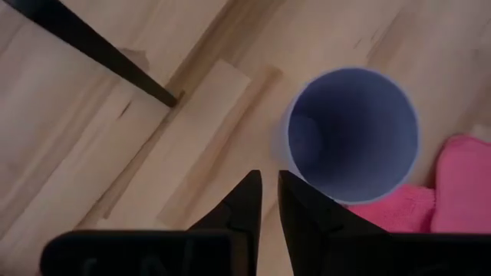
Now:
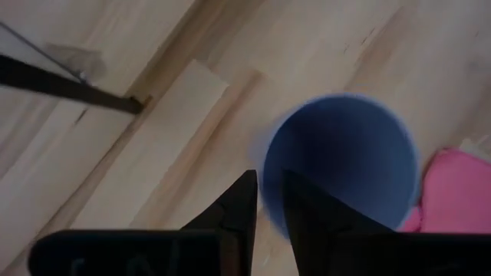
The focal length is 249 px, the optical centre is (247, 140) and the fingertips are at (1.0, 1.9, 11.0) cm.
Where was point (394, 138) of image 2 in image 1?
[403, 116]
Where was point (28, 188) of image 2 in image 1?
[79, 174]
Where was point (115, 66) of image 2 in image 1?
[157, 63]
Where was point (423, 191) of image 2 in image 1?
[436, 176]
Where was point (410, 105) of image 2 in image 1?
[418, 94]
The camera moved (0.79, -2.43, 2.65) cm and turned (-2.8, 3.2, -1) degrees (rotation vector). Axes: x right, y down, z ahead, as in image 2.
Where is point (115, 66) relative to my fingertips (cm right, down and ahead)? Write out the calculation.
Match in image 1: (157, 63)
Lens distortion: small
Corrected for the turn = (157, 63) rotated by (2.8, -3.2, 1) degrees = (141, 46)
Parallax in x = 141 - 115 = 26 px
Pixels from centre = 141 - 247 = -106 px
Depth = (focal length · move right - pixels from centre · move ahead) / parallax = (249 · 0.79 - (-106) · 2.65) / 26 = (196.71 - (-280.9)) / 26 = 477.61 / 26 = 18.4 cm
Right of the camera = (x - centre x) · depth / focal length = (115 - 247) · 18.4 / 249 = -9.8 cm
Down from the camera = (y - centre y) · depth / focal length = (66 - 140) · 18.4 / 249 = -5.5 cm
Offset = (right, down, depth) - fingertips = (-9.8, -5.5, 18.4) - (1.0, 1.9, 11.0) = (-10.8, -7.4, 7.4) cm
If I closed now, would that point be between the fingertips? no
